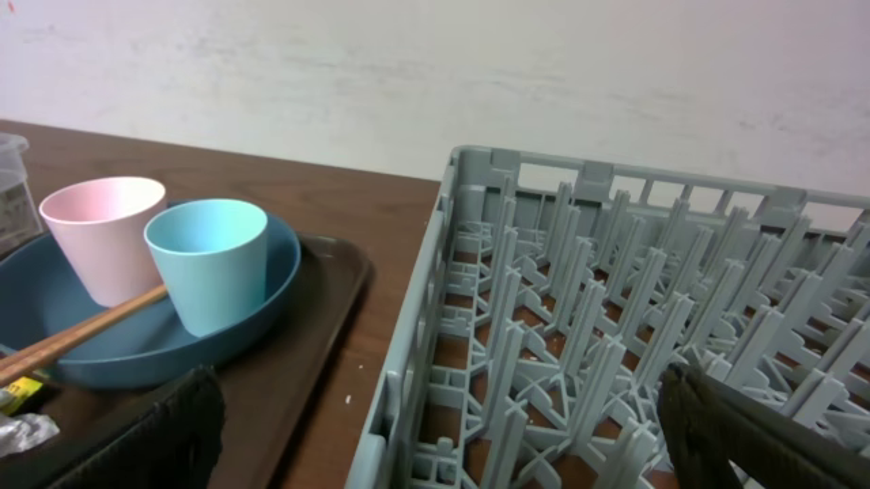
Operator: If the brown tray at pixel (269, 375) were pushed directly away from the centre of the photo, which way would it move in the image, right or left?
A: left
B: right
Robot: A
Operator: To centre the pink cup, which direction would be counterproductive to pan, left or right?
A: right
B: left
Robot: A
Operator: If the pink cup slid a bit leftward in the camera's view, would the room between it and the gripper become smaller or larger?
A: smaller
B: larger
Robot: B
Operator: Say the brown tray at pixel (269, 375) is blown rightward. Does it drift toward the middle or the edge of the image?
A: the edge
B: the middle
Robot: B
